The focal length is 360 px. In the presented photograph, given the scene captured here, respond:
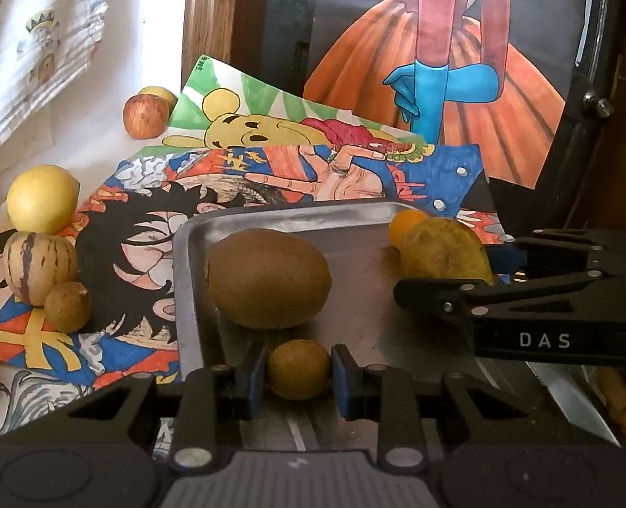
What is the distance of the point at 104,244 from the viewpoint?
0.748 feet

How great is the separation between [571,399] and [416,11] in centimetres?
71.7

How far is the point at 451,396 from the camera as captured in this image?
0.272 feet

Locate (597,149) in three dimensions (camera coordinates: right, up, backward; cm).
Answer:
(73.0, 27.4, -67.7)

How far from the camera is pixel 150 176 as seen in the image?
12.78 inches

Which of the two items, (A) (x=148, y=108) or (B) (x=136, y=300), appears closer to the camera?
(B) (x=136, y=300)

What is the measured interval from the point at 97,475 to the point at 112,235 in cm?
23.0

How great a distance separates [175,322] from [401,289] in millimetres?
120

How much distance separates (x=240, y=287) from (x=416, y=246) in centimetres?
10.0

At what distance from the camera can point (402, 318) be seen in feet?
0.677

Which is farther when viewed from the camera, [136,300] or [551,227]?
[551,227]

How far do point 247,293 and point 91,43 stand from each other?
36.3 cm

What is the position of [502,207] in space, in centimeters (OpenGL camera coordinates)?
(48.3, 12.2, -82.2)

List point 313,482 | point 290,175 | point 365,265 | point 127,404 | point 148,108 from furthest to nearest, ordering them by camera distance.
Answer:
point 148,108
point 290,175
point 365,265
point 127,404
point 313,482

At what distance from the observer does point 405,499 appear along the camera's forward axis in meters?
0.045

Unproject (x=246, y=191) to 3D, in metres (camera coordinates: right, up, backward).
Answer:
(-0.059, 0.056, -0.315)

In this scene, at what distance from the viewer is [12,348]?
13.5 cm

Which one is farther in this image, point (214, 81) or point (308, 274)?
point (214, 81)

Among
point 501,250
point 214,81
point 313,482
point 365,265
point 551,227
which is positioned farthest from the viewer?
point 551,227

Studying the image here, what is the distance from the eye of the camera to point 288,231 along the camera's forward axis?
26.7 cm

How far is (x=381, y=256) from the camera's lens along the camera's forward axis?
254 millimetres

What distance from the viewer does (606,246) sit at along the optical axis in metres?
0.152

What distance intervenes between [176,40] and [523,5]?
0.699 meters
